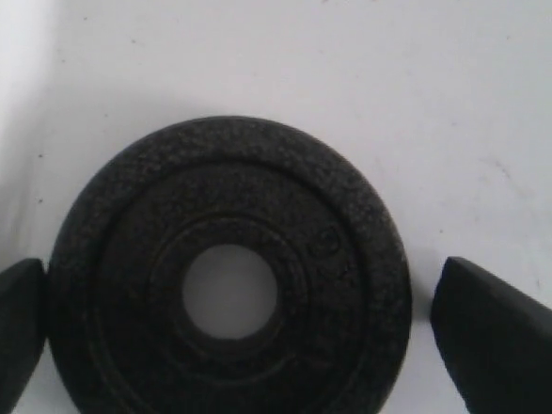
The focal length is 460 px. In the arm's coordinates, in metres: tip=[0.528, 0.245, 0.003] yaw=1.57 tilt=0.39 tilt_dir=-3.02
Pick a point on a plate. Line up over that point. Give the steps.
Plate: pixel (326, 274)
Spot straight below the gripper: (247, 288)
Offset right in the picture ≈ 0.019 m
Offset up in the picture ≈ 0.006 m
Picture right, in the arm's axes = (cos(yaw), sin(yaw)) = (cos(1.57), sin(1.57)) = (0.001, 1.000)
Picture up, in the arm's axes = (-sin(yaw), cos(yaw)) = (-1.000, 0.001)
Move = offset right × picture right + offset up × picture up = 0.019 × (0.001, 1.000) + 0.006 × (-1.000, 0.001) = (-0.006, 0.019) m
Goal = tip + move = (0.528, 0.245) + (-0.006, 0.019) = (0.522, 0.264) m
Length of the move = √((-0.006)² + 0.019²) = 0.01992 m
Lined up to begin with (within 0.02 m)? 0.01992 < 0.02, so yes
